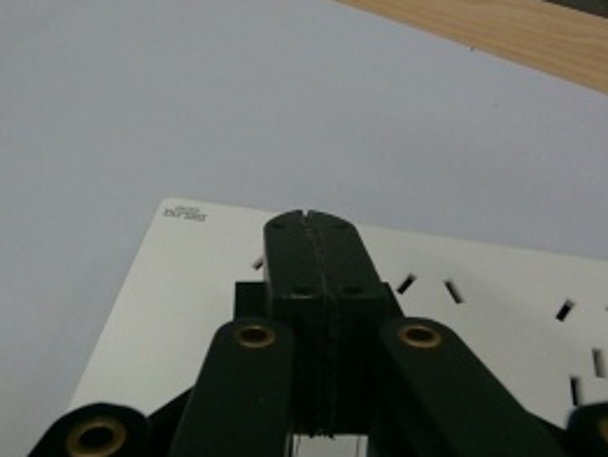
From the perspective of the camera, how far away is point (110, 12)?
29.3 centimetres

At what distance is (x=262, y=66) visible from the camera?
0.258 metres

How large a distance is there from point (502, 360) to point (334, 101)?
0.143 metres

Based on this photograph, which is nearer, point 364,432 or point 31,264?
point 364,432

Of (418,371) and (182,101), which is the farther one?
(182,101)

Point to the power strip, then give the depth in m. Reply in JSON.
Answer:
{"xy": [492, 327], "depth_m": 0.146}

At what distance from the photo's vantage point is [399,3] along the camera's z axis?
0.324 m

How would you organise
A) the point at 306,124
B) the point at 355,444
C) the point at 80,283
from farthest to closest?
the point at 306,124 → the point at 80,283 → the point at 355,444

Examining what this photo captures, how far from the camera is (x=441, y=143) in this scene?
0.729 feet

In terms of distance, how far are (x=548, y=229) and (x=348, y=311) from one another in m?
0.144

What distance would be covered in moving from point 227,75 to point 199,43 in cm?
3.5

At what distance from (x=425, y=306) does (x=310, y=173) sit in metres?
0.085

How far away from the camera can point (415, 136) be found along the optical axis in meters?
0.225

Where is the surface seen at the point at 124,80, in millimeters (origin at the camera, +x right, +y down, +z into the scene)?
(-93, -77, 254)

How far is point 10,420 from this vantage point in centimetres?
15.4

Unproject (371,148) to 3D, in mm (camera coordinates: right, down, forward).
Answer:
(29, -35, 222)

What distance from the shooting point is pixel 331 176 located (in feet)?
0.699

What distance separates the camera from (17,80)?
257 mm
